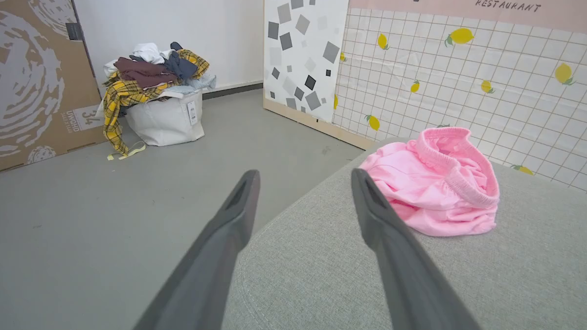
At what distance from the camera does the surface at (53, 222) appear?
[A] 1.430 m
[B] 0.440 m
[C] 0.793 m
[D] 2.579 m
C
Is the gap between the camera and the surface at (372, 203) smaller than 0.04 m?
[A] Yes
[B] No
B
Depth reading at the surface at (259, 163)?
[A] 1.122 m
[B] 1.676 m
A
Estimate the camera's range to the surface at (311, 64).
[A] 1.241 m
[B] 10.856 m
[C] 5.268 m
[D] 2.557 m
A
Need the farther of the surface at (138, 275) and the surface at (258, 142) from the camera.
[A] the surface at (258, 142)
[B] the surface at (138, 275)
A
